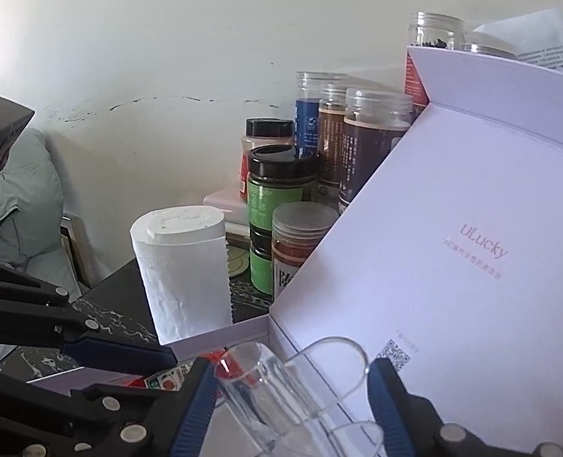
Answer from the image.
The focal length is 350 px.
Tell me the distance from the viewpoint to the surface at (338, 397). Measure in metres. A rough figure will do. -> Around 0.20 metres.
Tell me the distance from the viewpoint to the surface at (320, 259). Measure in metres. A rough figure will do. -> Around 0.27 metres.
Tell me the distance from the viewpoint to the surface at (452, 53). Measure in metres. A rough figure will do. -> Around 0.20 metres.
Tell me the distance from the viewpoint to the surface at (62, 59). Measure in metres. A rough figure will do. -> Around 0.62 metres.
